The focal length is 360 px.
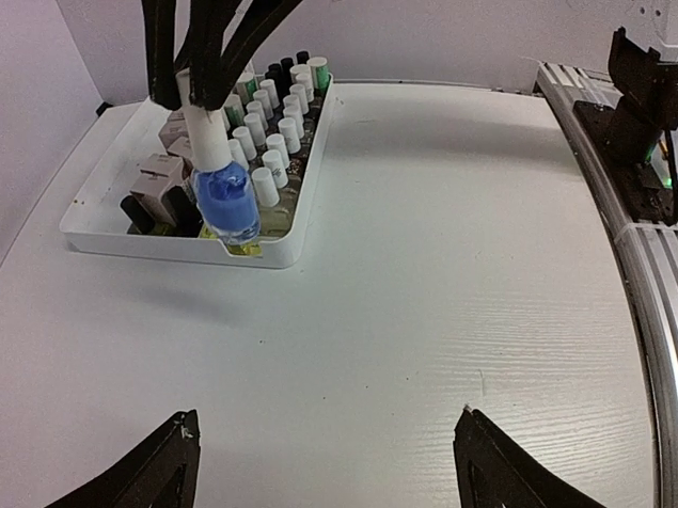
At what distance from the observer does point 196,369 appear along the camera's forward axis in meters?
0.25

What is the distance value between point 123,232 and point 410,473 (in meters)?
0.35

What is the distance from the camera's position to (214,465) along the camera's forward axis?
21.2 centimetres

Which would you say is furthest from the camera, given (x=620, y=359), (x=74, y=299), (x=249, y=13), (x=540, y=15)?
(x=540, y=15)

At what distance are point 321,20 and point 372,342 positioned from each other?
0.42 m

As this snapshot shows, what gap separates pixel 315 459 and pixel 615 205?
363mm

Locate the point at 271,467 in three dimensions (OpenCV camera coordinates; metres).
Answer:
(-0.044, 0.142, 0.211)

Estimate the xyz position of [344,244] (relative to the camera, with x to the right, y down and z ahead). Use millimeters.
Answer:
(5, -8, 308)

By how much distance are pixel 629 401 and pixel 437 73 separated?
1.538 feet

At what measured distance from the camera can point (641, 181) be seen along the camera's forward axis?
0.30 metres

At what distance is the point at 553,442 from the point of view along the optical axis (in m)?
0.20

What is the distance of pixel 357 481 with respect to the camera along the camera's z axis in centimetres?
20.3

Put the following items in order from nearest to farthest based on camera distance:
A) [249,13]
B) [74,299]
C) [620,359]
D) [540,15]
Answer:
[249,13]
[620,359]
[74,299]
[540,15]

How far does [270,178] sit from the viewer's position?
26.9 centimetres

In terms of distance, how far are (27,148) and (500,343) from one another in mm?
639

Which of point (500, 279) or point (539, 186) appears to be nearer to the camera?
point (500, 279)

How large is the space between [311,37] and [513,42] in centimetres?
28.6

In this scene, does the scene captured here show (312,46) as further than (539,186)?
Yes

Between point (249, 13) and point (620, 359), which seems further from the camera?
point (620, 359)

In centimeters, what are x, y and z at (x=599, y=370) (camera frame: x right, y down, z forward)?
(20.3, 9.1, 22.3)

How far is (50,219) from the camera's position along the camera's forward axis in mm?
369

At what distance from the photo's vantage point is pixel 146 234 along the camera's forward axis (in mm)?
289

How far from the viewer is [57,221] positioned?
1.196 feet
